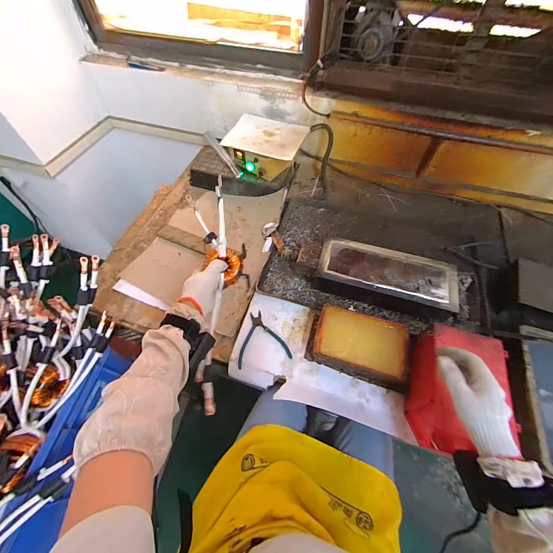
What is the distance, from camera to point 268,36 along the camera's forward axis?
2.803ft

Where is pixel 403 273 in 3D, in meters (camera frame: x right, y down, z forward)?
(0.317, -0.006, 0.654)

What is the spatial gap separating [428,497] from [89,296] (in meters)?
1.47

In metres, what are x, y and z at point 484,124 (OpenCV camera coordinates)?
(0.641, -0.468, 0.803)

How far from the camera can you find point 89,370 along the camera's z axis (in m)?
0.52

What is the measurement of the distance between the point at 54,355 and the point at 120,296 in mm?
240

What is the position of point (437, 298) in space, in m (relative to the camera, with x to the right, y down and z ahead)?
(0.386, 0.054, 0.626)

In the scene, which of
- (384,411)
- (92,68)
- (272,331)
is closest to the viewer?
(384,411)

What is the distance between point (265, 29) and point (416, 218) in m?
0.79

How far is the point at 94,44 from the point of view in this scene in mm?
1047

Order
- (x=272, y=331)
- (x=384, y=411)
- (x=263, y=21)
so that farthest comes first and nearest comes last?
(x=263, y=21)
(x=272, y=331)
(x=384, y=411)

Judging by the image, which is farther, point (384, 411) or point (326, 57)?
point (326, 57)

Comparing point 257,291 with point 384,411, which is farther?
point 257,291

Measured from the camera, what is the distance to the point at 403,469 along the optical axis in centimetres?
119.4

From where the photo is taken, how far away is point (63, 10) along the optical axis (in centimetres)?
94.8

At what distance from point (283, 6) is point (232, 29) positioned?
7.45 inches

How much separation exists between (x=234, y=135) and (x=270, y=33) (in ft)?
1.10

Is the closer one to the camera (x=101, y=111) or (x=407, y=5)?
(x=407, y=5)

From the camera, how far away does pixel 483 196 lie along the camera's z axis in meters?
0.95

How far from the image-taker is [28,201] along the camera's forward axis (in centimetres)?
124.8

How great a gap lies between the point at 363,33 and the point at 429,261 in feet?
2.23

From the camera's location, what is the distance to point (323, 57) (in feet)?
2.48

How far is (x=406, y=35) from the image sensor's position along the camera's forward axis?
76.6 centimetres
